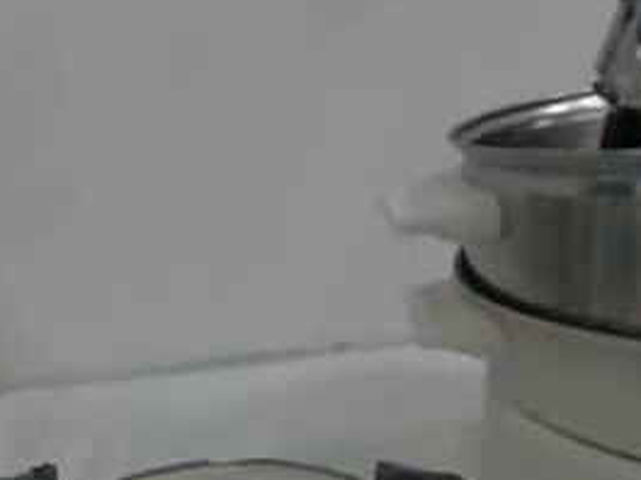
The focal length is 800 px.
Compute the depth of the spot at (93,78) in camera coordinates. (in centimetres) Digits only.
69.2
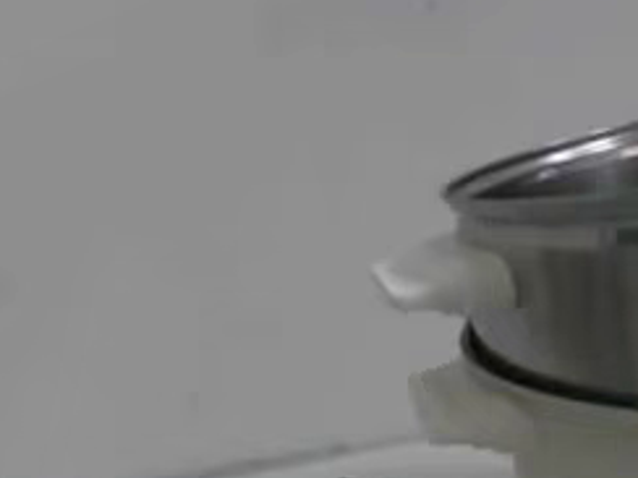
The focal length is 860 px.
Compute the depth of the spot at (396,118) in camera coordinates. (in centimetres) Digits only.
68.7
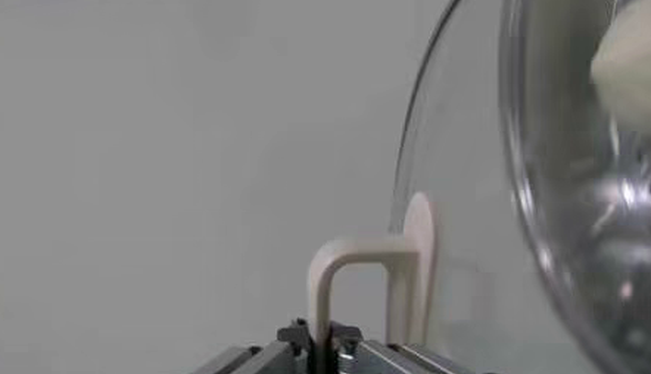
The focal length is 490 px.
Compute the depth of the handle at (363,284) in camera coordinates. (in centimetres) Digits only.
54.5
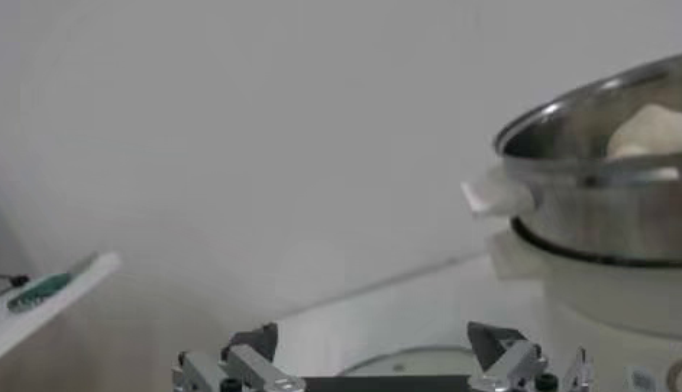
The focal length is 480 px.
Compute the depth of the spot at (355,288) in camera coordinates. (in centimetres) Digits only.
75.8
